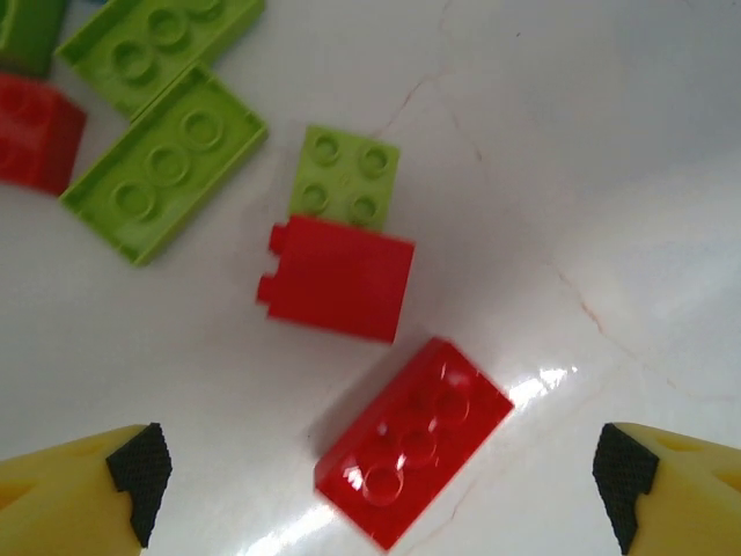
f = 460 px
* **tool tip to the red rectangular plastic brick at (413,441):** 6cm
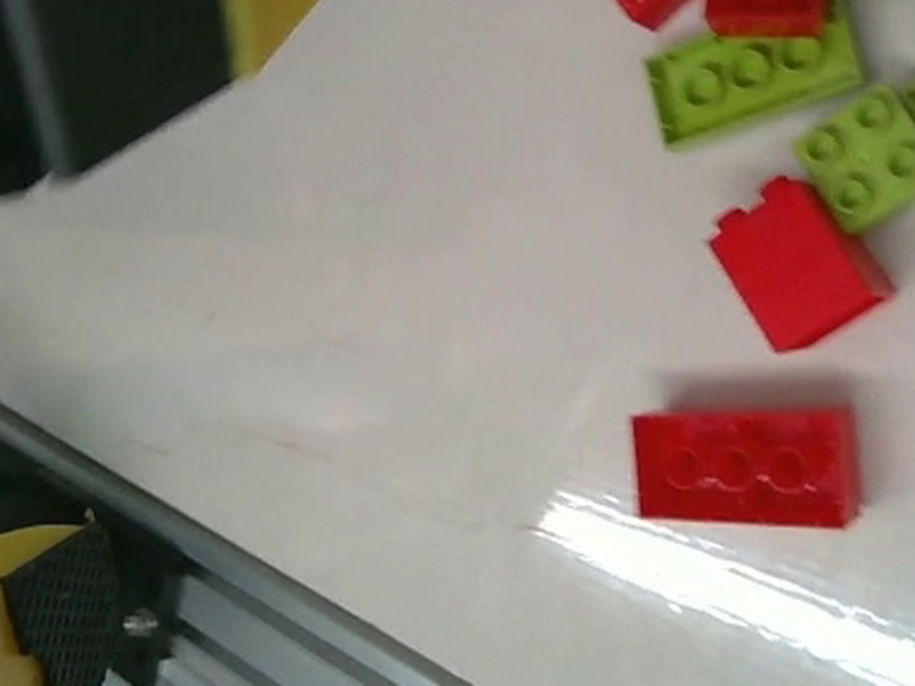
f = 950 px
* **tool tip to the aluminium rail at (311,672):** 35cm
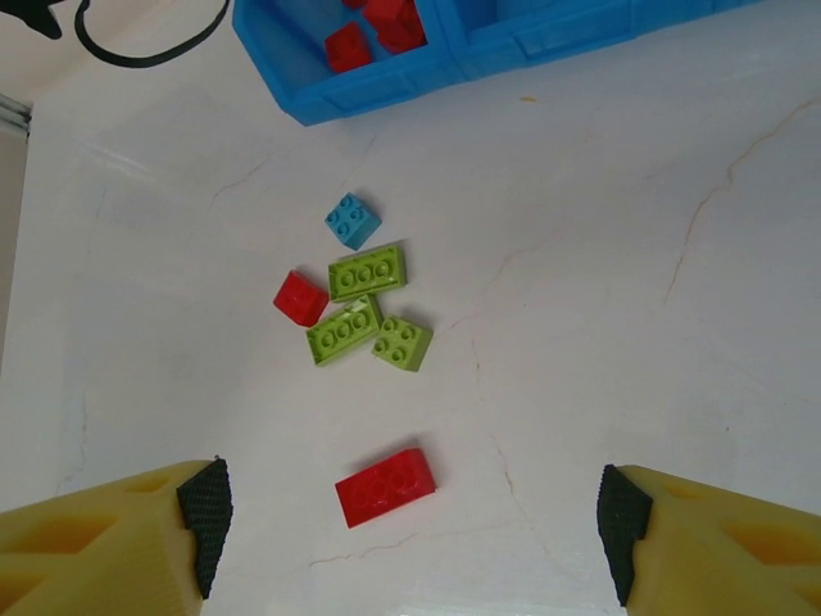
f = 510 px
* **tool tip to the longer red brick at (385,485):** 26cm
